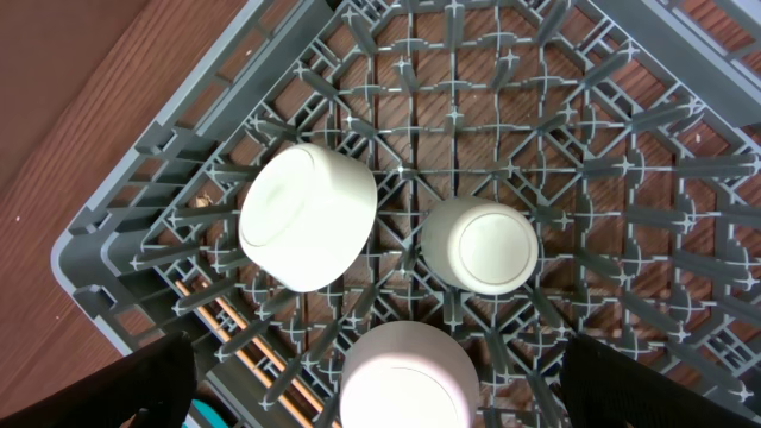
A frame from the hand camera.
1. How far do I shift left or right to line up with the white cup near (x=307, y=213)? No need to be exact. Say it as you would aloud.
left five centimetres
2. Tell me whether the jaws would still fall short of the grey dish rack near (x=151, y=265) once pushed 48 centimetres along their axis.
no
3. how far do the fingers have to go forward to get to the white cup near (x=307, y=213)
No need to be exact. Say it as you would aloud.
seventeen centimetres
